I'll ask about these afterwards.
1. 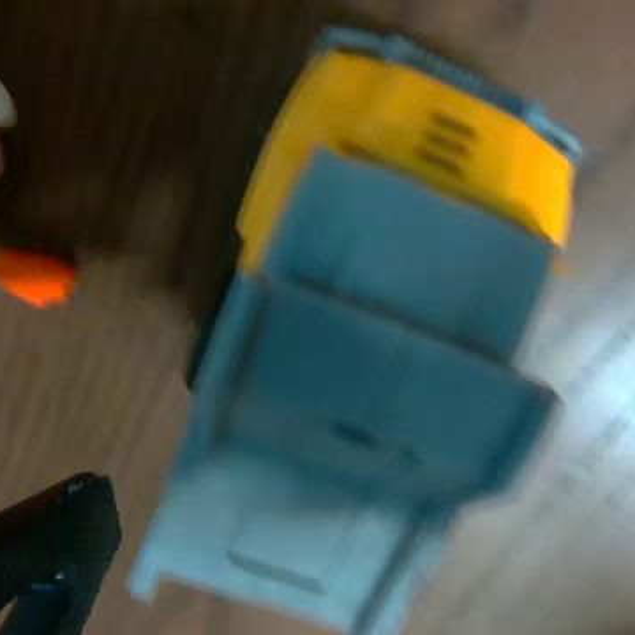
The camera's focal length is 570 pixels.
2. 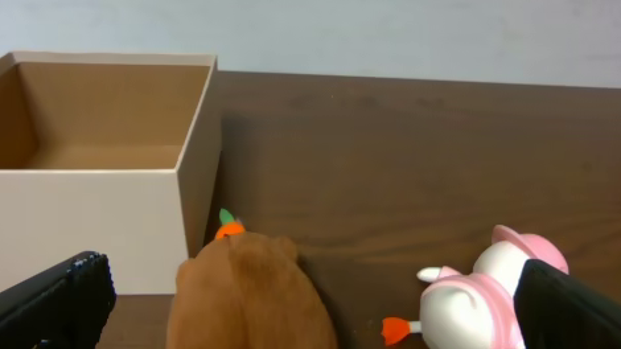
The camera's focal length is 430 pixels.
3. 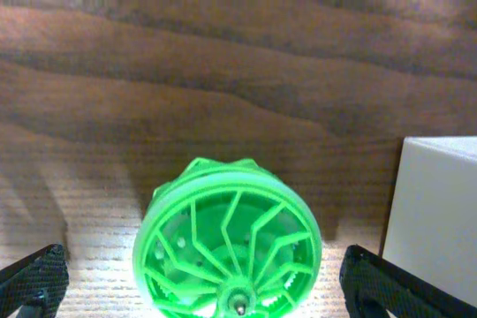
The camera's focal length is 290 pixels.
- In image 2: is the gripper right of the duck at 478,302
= No.
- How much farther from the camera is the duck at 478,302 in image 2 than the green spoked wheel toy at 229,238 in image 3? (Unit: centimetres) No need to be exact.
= 16
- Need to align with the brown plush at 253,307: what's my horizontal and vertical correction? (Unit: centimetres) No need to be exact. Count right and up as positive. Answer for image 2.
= [-3, -8]
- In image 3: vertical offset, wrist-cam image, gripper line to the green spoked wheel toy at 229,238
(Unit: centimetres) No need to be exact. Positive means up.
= 2
